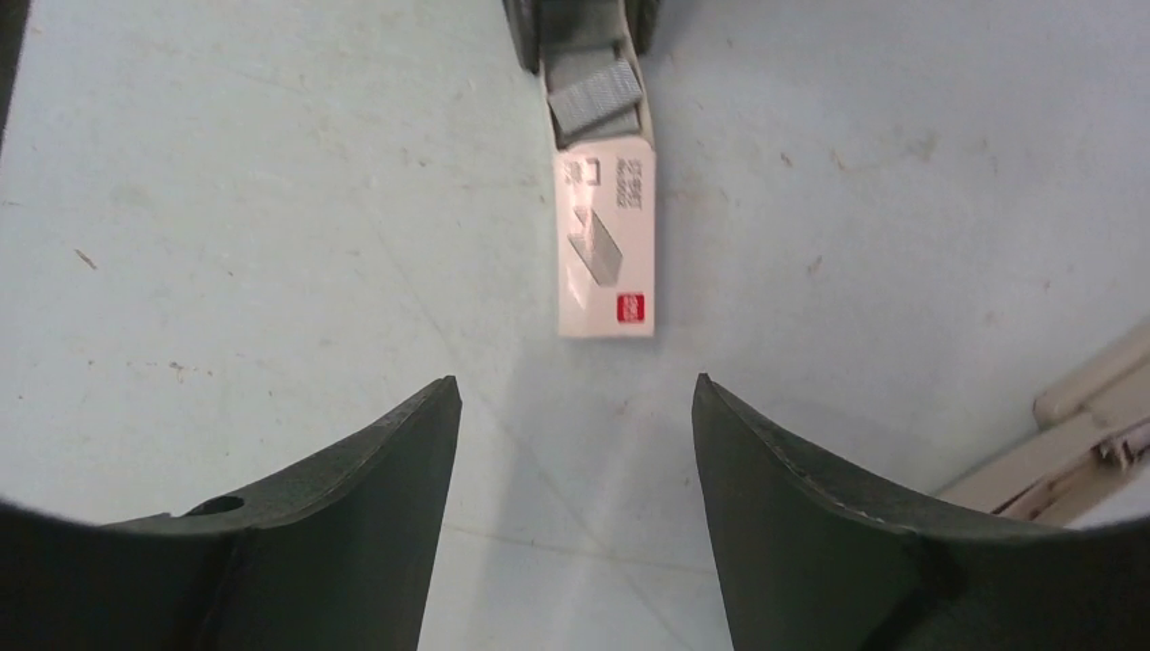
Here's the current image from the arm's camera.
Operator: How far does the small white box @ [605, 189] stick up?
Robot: 24 mm
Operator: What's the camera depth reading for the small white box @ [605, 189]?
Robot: 168 mm
